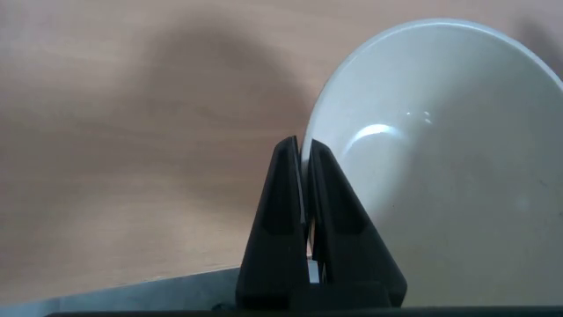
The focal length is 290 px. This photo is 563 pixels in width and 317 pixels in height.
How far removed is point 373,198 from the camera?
6.28 inches

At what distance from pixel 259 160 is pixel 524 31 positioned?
1.893 ft

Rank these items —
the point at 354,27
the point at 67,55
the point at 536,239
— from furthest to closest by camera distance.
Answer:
the point at 354,27 → the point at 67,55 → the point at 536,239

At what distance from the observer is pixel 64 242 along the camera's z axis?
132 mm

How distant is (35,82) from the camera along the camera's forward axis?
0.150 meters

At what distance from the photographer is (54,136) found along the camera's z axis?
14.5 centimetres

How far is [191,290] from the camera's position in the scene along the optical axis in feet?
0.497

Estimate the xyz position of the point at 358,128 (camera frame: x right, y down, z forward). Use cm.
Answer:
(4.3, -1.8, 15.6)

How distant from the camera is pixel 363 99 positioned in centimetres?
14.3

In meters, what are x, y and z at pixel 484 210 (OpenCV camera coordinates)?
(0.106, 0.025, 0.145)

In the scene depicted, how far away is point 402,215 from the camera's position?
6.25 inches

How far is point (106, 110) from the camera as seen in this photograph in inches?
6.30

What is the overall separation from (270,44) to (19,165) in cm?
17.8

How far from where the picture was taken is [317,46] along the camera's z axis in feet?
0.818

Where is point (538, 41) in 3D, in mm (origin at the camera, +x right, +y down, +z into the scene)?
(461, -212, 499)

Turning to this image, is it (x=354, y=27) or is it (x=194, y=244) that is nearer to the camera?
(x=194, y=244)

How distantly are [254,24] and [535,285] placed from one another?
23.5cm

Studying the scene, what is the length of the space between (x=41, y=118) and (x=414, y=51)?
0.187 meters

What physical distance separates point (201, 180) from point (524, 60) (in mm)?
170

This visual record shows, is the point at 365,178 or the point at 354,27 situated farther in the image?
the point at 354,27

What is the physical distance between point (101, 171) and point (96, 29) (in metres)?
0.092

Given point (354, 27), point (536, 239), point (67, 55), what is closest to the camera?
point (536, 239)
